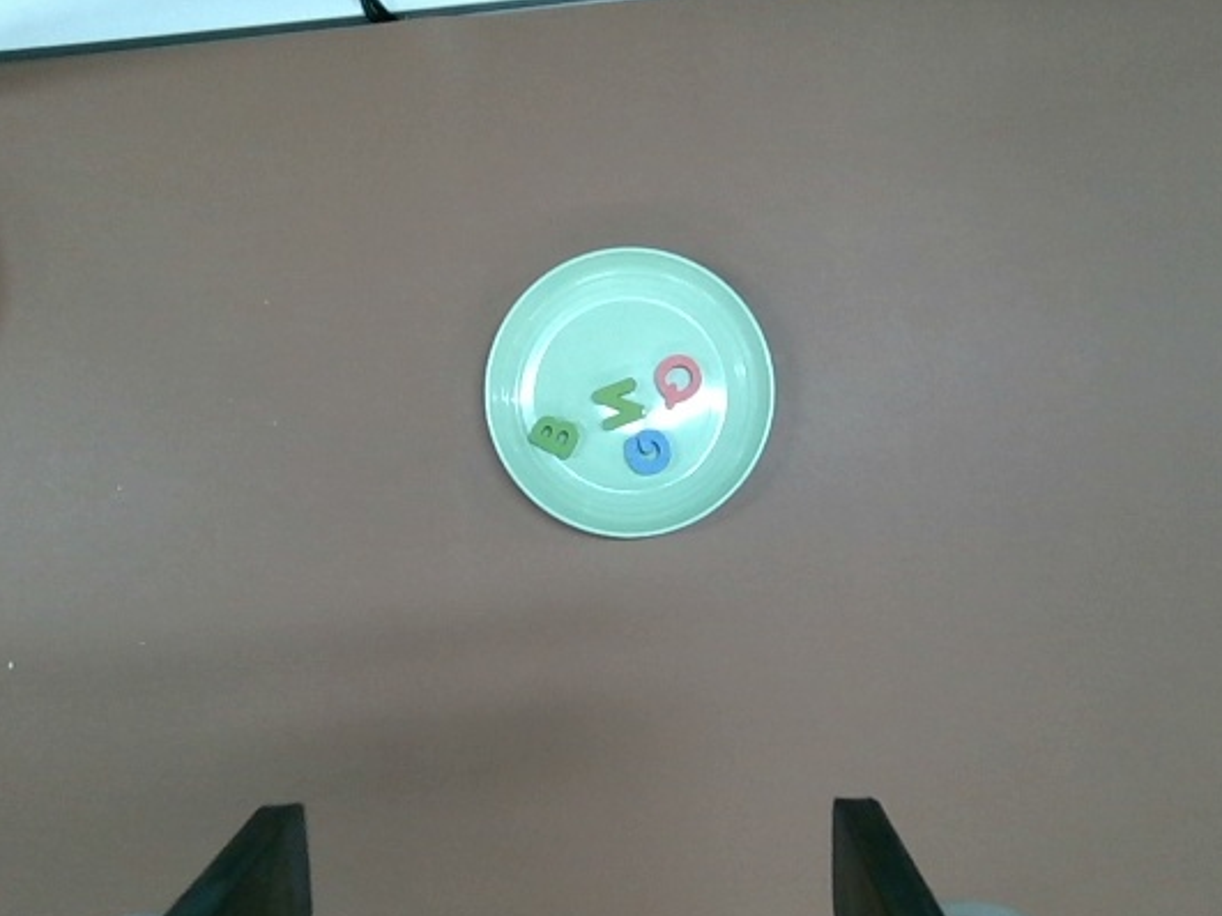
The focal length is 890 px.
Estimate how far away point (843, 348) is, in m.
0.629
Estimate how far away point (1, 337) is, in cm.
64.3
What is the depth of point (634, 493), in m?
0.626
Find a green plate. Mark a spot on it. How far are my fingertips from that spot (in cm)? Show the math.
Where the fingertips would meet: pixel (570, 815), depth ≈ 16.4 cm
Green plate: pixel (631, 362), depth ≈ 62.7 cm
Forward = object depth - fingertip depth = 62.7 - 16.4 = 46.3 cm
Right of the fingertips ≈ 1.3 cm
Down from the fingertips ≈ -15.1 cm
Straight-line distance = sqrt(forward^2 + right^2 + down^2) = sqrt(46.3^2 + 1.3^2 + (-15.1)^2) = 48.7 cm
